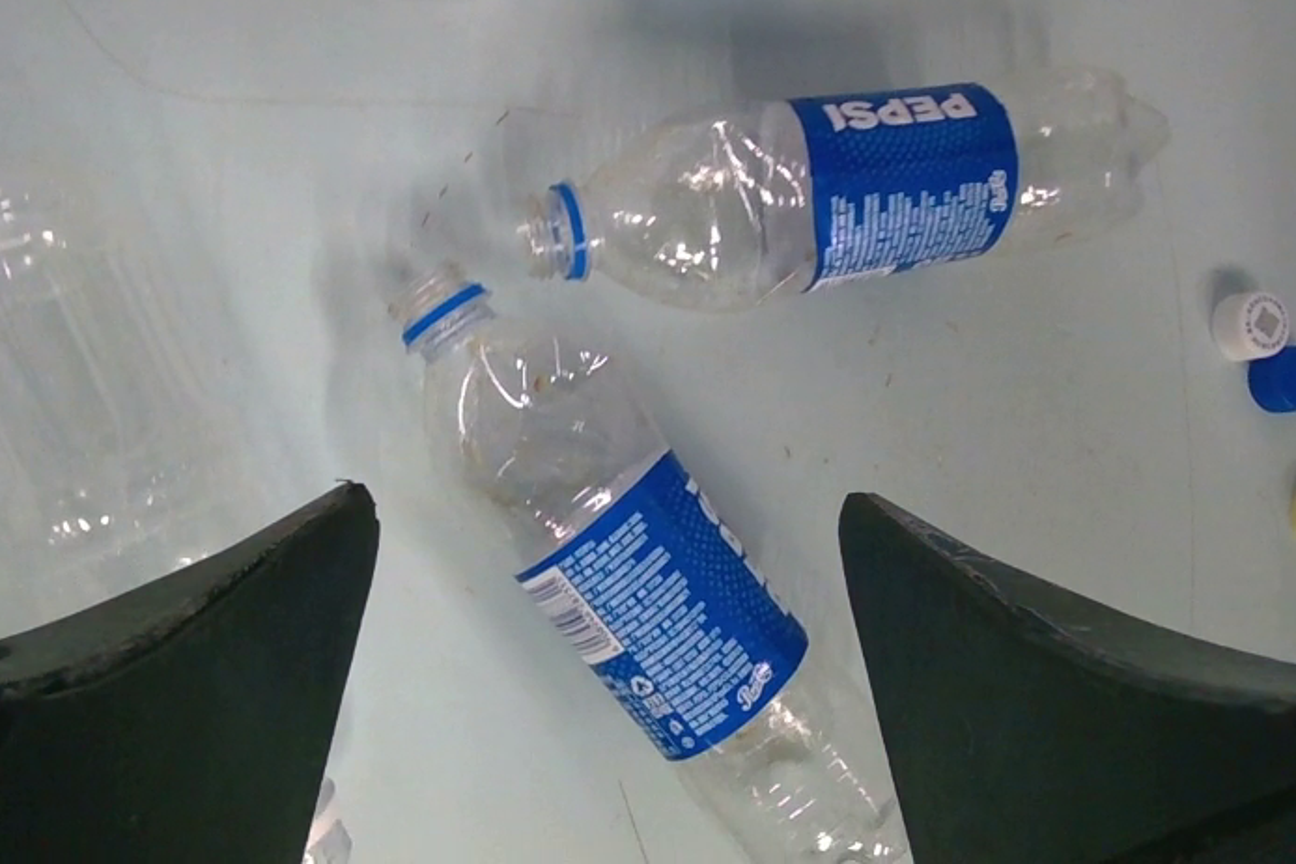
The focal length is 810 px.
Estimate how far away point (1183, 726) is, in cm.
6.1
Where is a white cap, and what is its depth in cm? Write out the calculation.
Position in the image: (1250, 314)
Opposite edges: (1212, 331), (1288, 321)
Size in pixels = √((1288 - 1212)² + (331 - 321)²) = 77 px
True size ≈ 3.2 cm
Distance = focal length × true size / size in pixels = 810 × 3.2 / 77 = 33.7 cm
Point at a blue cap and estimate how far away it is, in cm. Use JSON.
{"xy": [1281, 377], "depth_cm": 35.3}
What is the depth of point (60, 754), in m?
0.071
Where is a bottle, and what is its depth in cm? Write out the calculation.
Position in the image: (770, 200)
Opposite edges: (828, 98), (864, 276)
Size in pixels = √((864 - 828)² + (276 - 98)²) = 182 px
True size ≈ 5.9 cm
Distance = focal length × true size / size in pixels = 810 × 5.9 / 182 = 26.3 cm
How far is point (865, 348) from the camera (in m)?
0.313
